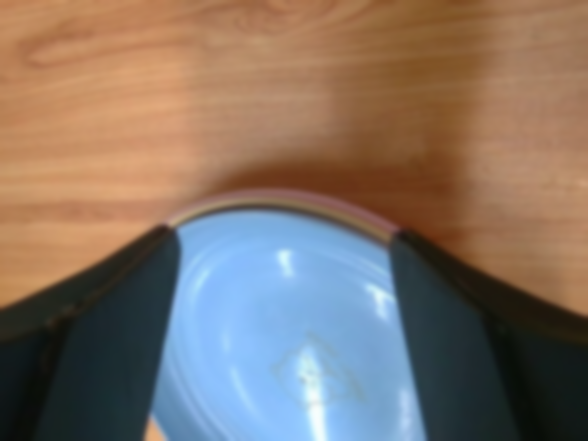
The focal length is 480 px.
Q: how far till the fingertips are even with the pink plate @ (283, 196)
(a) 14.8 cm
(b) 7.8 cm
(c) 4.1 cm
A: c
